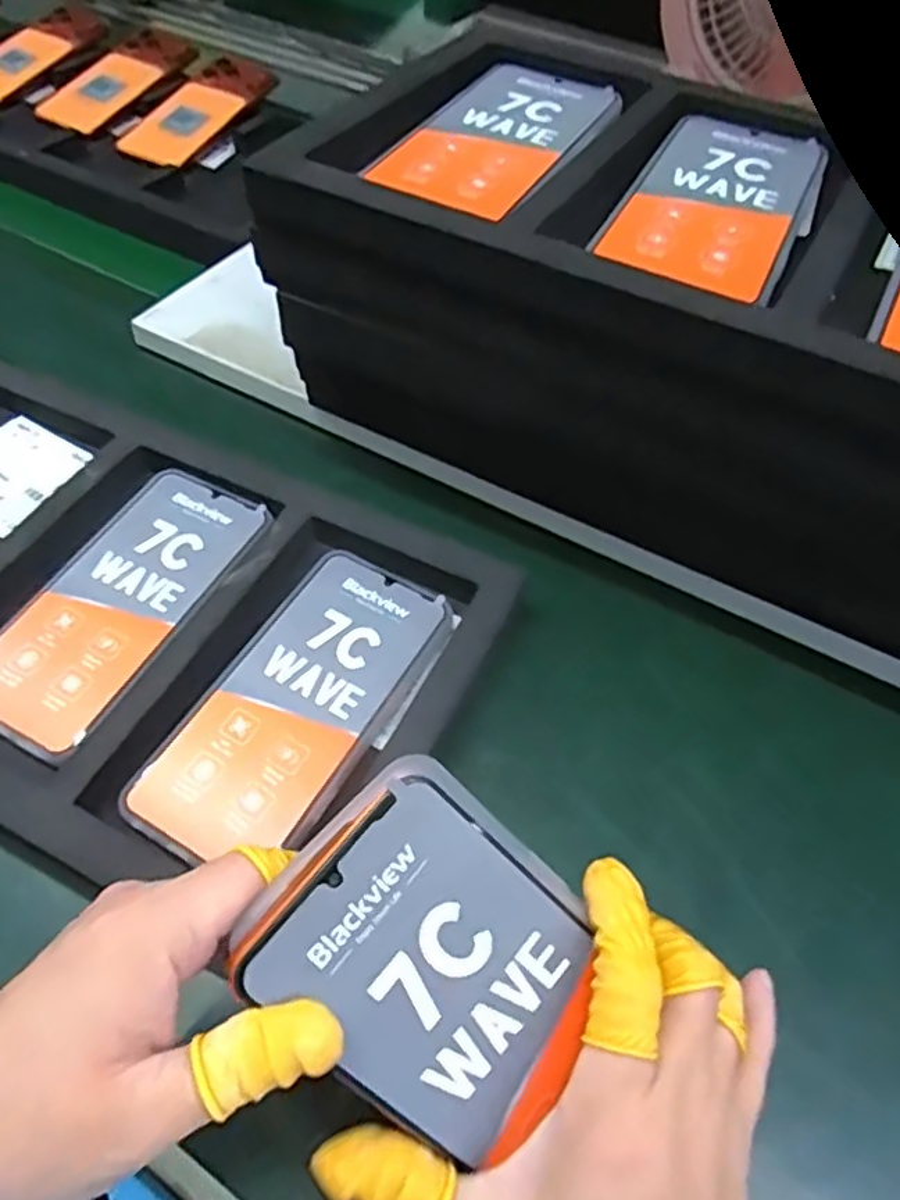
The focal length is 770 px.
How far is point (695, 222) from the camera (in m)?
0.355
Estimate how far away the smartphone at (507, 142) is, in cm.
39.2
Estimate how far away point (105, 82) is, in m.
0.747
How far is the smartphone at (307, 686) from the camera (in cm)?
36.1
